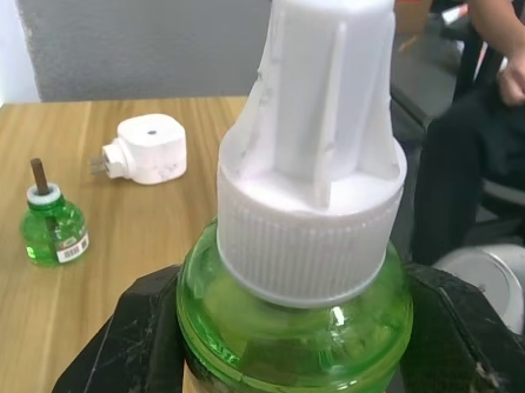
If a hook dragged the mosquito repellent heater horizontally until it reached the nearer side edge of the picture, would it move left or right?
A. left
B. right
A. left
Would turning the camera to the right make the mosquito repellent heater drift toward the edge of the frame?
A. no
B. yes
B. yes
